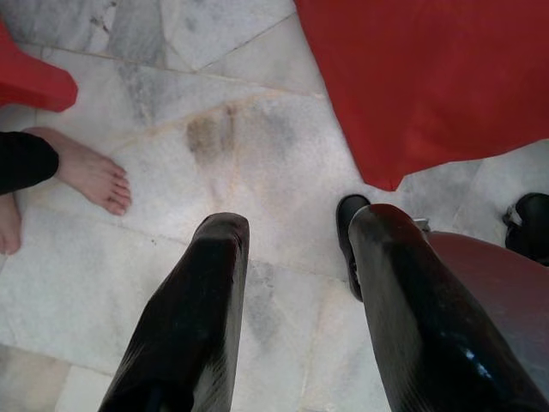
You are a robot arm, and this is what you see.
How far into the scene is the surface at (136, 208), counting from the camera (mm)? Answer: around 702 mm
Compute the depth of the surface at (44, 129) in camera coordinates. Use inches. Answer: around 27.1 in
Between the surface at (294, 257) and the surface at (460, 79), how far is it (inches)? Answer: around 16.2 in
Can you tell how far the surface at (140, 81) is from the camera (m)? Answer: around 0.676 m
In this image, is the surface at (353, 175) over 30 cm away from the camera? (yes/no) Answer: yes
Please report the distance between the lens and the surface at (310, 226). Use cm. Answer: around 65.7 cm
